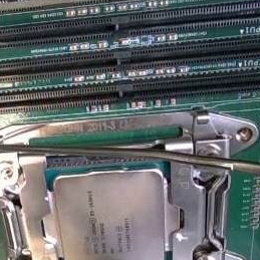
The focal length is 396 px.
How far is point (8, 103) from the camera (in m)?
0.132
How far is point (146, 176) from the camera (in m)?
0.136
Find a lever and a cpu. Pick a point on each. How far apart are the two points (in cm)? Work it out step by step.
Lever: at (161, 155), depth ≈ 13.4 cm
Cpu: at (108, 221), depth ≈ 14.4 cm
Gap in the image plane ≈ 2.9 cm
Depth gap = 14.4 - 13.4 = 1.0 cm
Straight-line distance = sqrt(gap in the image plane^2 + depth gap^2) = sqrt(2.9^2 + 1.0^2) = 3.1 cm
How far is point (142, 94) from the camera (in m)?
0.129
